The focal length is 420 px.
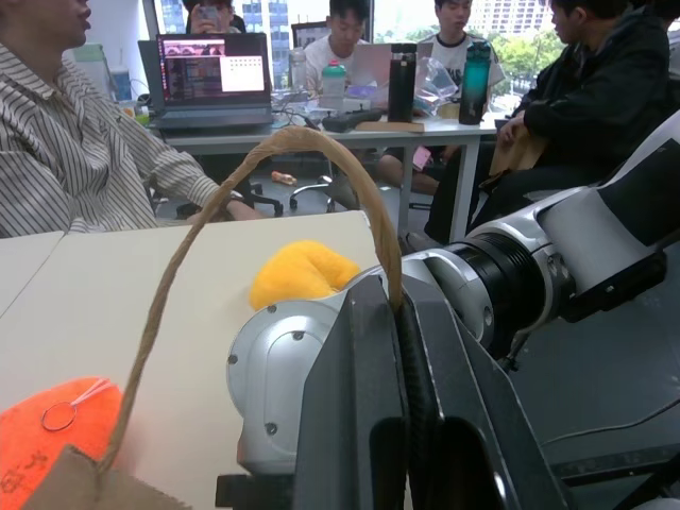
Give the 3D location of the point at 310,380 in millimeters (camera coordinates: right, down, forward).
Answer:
(-5, 20, 67)

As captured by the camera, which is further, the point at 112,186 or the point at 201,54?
the point at 201,54

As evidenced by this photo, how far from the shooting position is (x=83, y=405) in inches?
10.53

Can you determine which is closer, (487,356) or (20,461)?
(487,356)

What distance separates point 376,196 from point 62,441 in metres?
0.274

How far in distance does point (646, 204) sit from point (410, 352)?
0.703 ft

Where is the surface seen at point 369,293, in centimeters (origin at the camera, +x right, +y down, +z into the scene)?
(0.6, 0.7, 8.2)

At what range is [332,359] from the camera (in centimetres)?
7.0

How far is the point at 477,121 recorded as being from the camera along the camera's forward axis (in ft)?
4.138

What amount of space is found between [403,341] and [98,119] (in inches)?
44.86

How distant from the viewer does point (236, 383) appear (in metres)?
0.166

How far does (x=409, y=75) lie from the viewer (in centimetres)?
124.8

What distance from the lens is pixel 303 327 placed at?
0.168 m

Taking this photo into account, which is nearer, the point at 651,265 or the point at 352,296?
the point at 352,296

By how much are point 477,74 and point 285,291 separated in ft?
3.473

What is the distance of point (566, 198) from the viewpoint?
0.794ft

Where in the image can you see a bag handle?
[182, 254]

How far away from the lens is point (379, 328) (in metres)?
0.072
